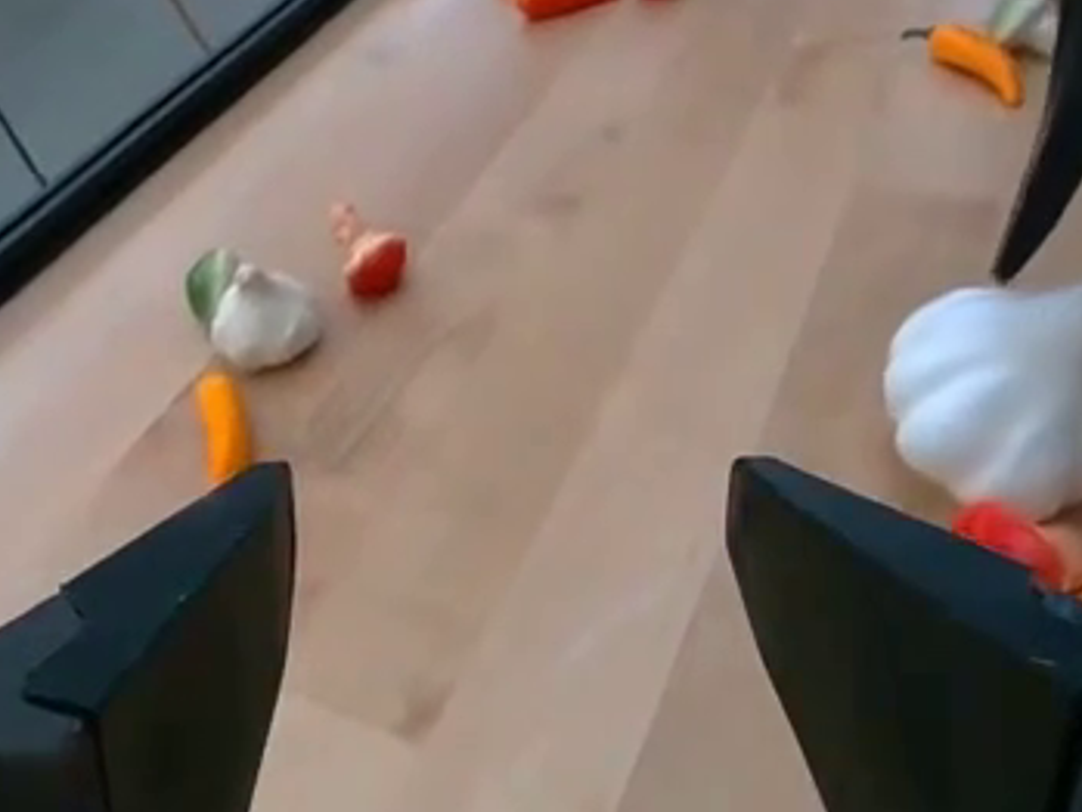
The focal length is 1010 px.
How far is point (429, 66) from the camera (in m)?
0.503
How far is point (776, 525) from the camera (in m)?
0.094
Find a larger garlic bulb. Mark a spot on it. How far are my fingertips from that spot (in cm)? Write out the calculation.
Where the fingertips would meet: at (507, 521), depth ≈ 11.0 cm
Larger garlic bulb: at (1015, 364), depth ≈ 23.2 cm
Forward = object depth - fingertip depth = 23.2 - 11.0 = 12.2 cm
Right of the fingertips ≈ 13.0 cm
Down from the fingertips ≈ -1.5 cm
Distance = sqrt(forward^2 + right^2 + down^2) = sqrt(12.2^2 + 13.0^2 + (-1.5)^2) = 17.9 cm
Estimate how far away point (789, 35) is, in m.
0.455
